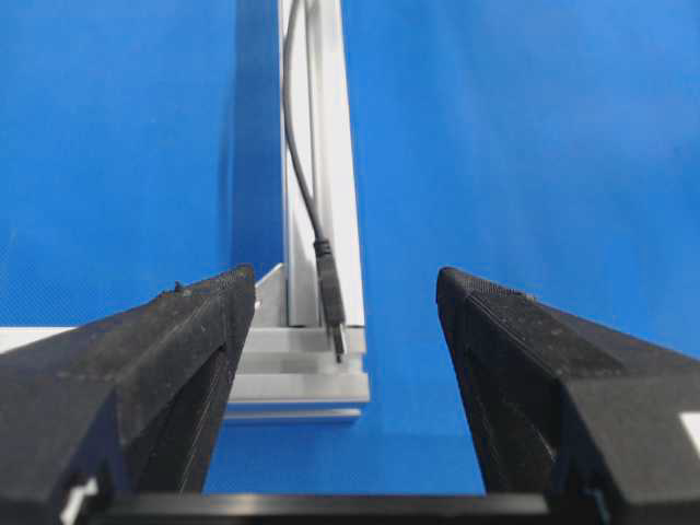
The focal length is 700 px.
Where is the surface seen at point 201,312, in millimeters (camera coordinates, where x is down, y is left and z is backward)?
(9, 23, -116)

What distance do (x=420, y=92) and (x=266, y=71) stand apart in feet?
0.283

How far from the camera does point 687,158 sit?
401mm

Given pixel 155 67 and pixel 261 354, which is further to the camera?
pixel 155 67

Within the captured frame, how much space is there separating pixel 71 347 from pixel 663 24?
1.555 ft

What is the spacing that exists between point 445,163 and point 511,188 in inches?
1.46

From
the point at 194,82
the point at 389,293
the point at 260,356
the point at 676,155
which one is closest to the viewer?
the point at 260,356

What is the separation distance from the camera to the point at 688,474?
0.067 metres

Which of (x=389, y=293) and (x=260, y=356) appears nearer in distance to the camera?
(x=260, y=356)

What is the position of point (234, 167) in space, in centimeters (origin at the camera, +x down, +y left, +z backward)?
(-4.5, 5.1, -34.4)

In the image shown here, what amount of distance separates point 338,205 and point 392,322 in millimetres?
59

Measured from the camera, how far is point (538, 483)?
0.366ft

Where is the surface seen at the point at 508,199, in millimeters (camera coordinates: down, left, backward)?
(-31, -89, -364)

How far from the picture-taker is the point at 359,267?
0.299 meters

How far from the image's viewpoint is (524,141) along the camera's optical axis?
0.385 m

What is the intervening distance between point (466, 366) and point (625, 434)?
0.063 meters

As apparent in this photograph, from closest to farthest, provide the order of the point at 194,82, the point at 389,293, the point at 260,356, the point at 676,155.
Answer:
the point at 260,356
the point at 389,293
the point at 194,82
the point at 676,155

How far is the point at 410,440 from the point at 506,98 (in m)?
0.209

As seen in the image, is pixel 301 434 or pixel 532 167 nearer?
pixel 301 434

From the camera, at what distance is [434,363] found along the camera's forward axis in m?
0.312

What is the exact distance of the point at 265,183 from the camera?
342 millimetres

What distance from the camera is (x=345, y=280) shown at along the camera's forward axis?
0.963 ft

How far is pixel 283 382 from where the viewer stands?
0.269 m
